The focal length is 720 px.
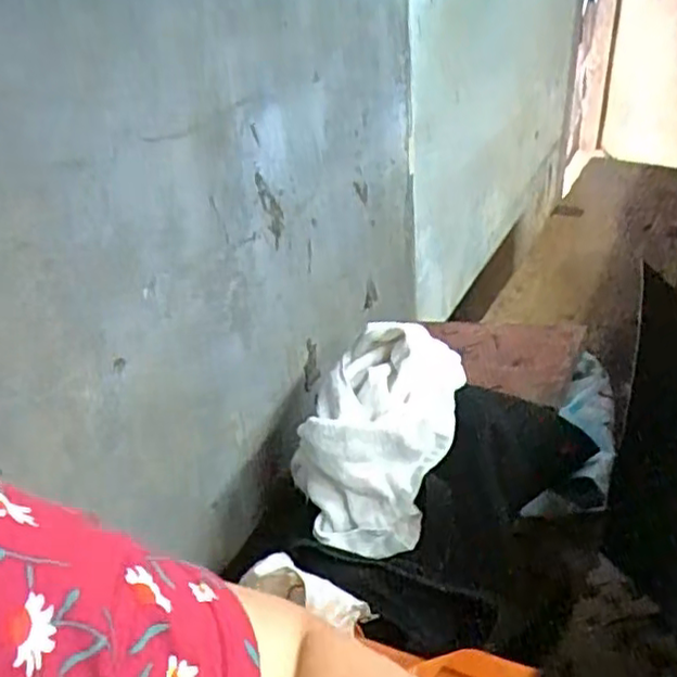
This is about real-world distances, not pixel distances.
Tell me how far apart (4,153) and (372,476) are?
41.7 cm

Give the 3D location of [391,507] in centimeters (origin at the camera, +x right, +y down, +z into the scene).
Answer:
(5.0, 16.0, 68.3)

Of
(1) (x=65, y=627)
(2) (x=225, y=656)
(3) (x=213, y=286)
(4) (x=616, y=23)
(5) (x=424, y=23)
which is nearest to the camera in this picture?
(1) (x=65, y=627)

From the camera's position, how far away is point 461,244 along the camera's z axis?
1.293m

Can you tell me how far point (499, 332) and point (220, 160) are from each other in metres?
0.476

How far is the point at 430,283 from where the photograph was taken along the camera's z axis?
1174mm

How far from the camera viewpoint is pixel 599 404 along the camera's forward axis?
832 mm

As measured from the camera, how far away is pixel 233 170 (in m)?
0.638

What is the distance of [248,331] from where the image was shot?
2.461 feet

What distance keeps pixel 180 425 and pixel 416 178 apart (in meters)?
0.554

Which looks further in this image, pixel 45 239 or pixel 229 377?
pixel 229 377

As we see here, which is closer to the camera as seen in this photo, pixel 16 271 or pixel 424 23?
pixel 16 271

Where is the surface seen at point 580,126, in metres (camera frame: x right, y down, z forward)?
(0.885, -0.774, 2.620)

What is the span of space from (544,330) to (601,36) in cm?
186.9

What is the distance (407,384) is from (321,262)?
199mm

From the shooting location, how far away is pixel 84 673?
0.196m

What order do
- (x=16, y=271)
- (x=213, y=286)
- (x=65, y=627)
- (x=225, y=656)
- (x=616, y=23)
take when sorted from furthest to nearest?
1. (x=616, y=23)
2. (x=213, y=286)
3. (x=16, y=271)
4. (x=225, y=656)
5. (x=65, y=627)

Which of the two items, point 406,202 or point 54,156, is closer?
point 54,156

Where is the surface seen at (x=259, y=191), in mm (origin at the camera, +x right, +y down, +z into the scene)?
(-76, -142, 693)

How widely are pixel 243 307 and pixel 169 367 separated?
12.2 centimetres

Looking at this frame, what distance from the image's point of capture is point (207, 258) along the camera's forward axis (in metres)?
0.647

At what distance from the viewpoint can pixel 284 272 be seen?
30.66 inches

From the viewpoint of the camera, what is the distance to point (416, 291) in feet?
3.821
